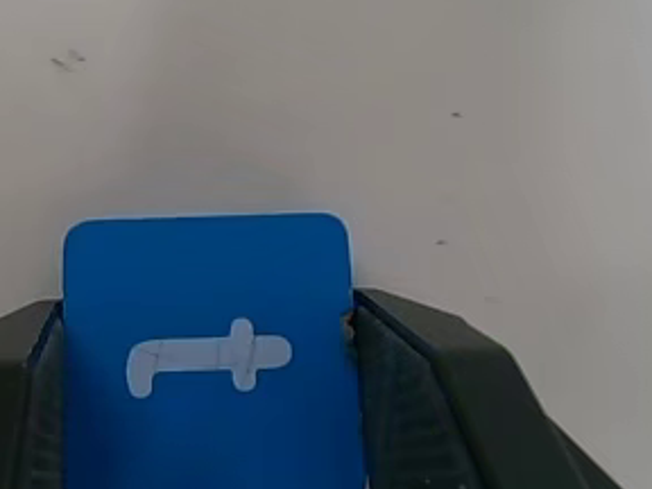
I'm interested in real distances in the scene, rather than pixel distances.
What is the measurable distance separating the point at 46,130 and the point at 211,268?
3.8cm

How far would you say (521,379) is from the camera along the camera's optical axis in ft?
0.251

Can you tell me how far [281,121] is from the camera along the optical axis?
121 millimetres

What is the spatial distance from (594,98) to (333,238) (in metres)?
0.046

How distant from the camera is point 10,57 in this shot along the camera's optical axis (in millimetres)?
119

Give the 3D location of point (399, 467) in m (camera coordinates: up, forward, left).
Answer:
(-0.020, 0.083, -0.006)

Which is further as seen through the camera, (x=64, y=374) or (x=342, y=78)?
(x=342, y=78)

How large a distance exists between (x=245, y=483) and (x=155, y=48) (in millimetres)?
62

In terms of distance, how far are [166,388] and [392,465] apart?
24 mm

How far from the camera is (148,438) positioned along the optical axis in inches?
3.54

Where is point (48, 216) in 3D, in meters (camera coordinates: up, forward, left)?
(0.004, 0.115, 0.037)

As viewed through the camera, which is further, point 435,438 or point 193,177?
point 193,177

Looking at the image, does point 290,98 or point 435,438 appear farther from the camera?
point 290,98

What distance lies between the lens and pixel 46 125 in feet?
0.386

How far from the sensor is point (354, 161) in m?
0.121

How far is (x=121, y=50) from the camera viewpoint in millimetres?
121

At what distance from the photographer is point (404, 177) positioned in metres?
0.121

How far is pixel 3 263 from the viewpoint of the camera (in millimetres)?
112

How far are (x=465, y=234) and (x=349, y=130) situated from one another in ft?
0.067

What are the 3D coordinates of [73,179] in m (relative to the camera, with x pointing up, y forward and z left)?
(0.009, 0.116, 0.034)

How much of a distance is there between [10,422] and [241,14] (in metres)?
0.075
